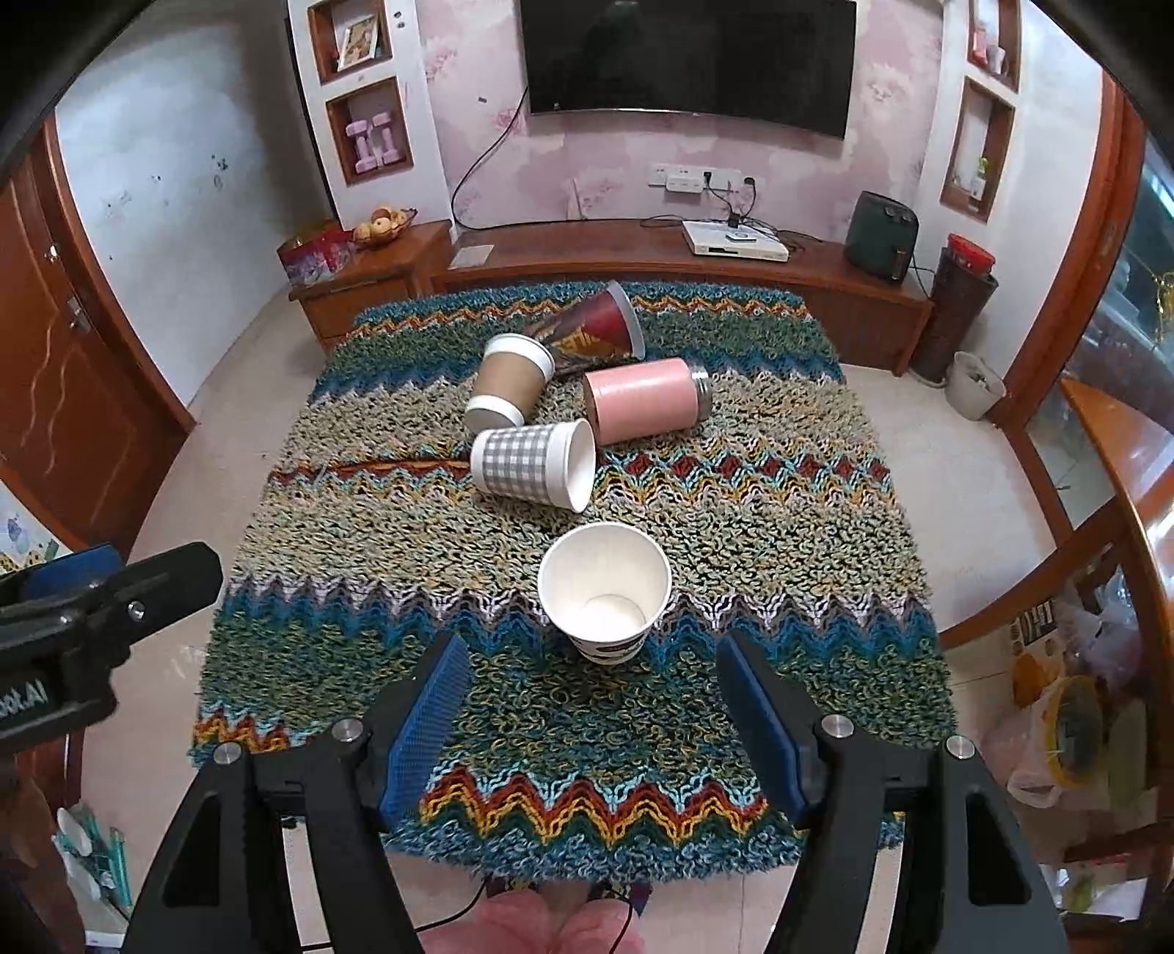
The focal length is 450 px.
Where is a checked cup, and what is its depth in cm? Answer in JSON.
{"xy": [535, 464], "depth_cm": 32.7}
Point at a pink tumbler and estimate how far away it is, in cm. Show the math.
Position in the image: (646, 400)
Endpoints: (642, 363), (655, 435)
Span in pixels = √((655 - 642)² + (435 - 363)²) = 73 px
Real span ≈ 6.4 cm
Distance = focal length × real span / span in pixels = 450 × 6.4 / 73 = 39.5 cm
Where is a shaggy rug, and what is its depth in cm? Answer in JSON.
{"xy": [366, 557], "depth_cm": 35.6}
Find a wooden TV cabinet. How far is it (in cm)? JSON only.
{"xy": [660, 271], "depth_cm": 122.9}
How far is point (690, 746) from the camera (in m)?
0.27
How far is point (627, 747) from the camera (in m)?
0.27
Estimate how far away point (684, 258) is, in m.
1.22
